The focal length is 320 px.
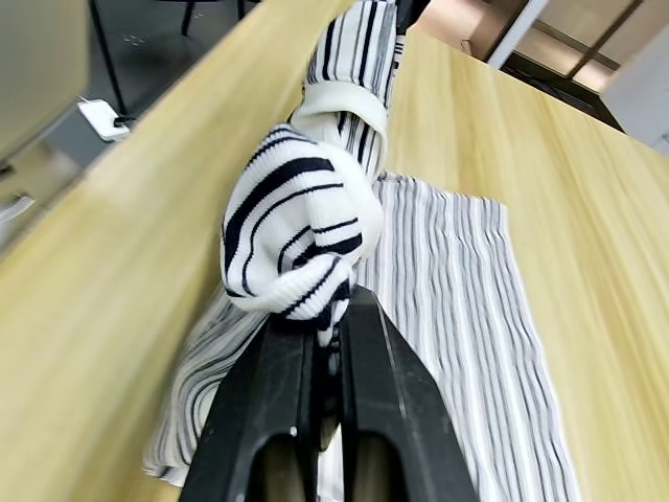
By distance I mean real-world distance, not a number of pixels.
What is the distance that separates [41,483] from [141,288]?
105 mm

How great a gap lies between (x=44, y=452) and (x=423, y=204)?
335 millimetres

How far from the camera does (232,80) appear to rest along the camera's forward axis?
1.128ft

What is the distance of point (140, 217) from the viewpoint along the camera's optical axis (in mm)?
224

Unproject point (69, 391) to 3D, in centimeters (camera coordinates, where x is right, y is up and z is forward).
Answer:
(-13.3, -6.2, 16.1)

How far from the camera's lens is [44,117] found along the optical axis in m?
0.165

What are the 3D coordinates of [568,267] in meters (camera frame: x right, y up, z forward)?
(0.261, 0.003, 0.351)

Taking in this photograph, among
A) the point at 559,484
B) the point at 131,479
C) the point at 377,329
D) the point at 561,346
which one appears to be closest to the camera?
the point at 377,329

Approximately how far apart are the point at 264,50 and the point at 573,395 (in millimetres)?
488

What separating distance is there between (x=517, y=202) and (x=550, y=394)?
240 millimetres

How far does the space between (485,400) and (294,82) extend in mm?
386

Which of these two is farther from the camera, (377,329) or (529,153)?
(529,153)

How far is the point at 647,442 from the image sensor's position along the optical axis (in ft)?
0.829

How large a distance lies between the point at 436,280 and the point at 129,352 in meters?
0.232

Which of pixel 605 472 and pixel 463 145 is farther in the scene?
pixel 463 145

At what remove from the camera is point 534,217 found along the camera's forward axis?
0.387 m

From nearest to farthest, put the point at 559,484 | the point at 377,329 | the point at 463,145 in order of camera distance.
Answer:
the point at 377,329 → the point at 559,484 → the point at 463,145

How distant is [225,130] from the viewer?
30.0cm

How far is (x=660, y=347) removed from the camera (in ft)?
1.066

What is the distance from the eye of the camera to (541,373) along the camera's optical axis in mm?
258

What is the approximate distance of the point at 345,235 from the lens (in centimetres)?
7.3

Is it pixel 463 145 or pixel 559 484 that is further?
pixel 463 145

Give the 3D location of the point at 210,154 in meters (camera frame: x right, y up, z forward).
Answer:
(-0.106, 0.101, 0.277)
